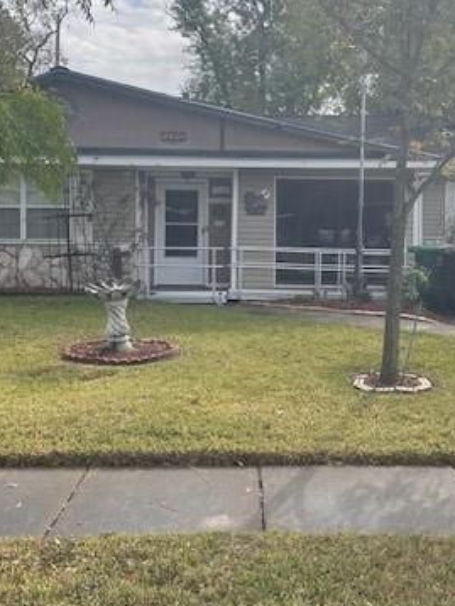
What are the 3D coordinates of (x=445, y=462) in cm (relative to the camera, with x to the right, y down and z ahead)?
(151, 109, 557)

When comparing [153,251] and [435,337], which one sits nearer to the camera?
[435,337]

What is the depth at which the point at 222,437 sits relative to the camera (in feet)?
19.5

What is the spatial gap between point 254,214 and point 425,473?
1078 centimetres

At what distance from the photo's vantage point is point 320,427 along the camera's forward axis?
6.25 metres

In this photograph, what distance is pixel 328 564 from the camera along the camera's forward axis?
4.04m

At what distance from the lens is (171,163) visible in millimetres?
14859

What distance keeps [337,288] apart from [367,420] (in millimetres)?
9369

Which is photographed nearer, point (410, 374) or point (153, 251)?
point (410, 374)

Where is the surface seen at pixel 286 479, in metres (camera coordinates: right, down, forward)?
(0.39, 1.14, 5.31)

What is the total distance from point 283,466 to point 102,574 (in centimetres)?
187

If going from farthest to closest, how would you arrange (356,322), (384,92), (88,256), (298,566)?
(88,256) > (356,322) > (384,92) > (298,566)

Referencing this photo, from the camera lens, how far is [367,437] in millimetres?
5995

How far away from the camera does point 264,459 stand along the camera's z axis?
5.60 metres

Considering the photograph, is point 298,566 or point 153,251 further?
point 153,251

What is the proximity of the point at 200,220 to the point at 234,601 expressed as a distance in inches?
514

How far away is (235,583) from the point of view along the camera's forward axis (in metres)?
3.87

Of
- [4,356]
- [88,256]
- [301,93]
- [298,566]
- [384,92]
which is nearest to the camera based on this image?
[298,566]

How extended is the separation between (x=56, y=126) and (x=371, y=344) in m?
6.30

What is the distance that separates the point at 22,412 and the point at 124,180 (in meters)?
9.47

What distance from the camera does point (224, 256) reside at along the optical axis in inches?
645

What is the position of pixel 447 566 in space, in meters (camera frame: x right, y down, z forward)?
(1.08, 1.28, 4.02)

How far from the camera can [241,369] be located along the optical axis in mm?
8402
